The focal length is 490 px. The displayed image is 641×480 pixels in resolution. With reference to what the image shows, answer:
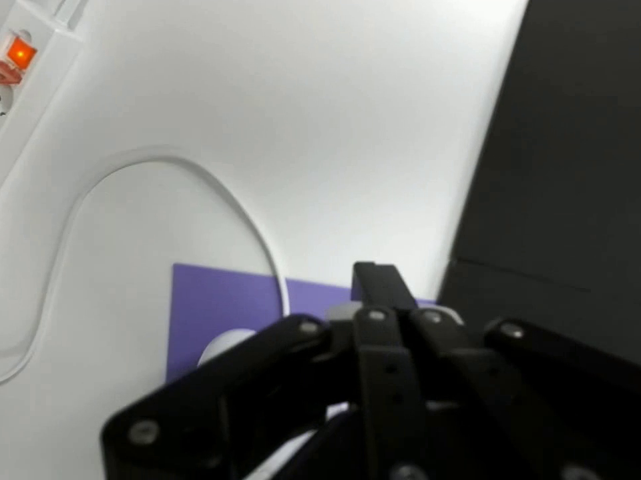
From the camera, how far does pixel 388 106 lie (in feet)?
1.43

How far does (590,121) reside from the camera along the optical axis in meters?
0.42

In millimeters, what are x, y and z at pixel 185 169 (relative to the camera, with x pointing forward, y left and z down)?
(460, 129, -68)

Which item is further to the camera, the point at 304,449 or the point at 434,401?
the point at 434,401

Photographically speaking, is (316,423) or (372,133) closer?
(316,423)

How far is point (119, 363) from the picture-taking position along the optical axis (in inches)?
19.72

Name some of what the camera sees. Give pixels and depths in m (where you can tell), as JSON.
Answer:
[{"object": "white cord", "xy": [153, 159]}, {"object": "orange strip switch", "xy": [20, 54], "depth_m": 0.412}, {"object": "power strip", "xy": [17, 151], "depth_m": 0.464}]

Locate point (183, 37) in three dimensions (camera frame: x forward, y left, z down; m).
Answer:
(0.439, 0.124, -0.184)

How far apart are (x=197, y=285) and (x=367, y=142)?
0.702 ft

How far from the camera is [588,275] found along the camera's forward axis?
0.44m

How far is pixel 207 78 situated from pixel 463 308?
1.034 feet

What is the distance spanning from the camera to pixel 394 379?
0.10 metres

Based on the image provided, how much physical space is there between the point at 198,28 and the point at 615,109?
14.21 inches

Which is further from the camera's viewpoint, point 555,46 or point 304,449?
point 555,46

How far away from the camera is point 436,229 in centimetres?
45.2

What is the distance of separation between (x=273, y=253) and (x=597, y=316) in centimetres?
29.4

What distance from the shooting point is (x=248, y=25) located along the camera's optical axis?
0.43 meters

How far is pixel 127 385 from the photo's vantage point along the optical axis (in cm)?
50.5
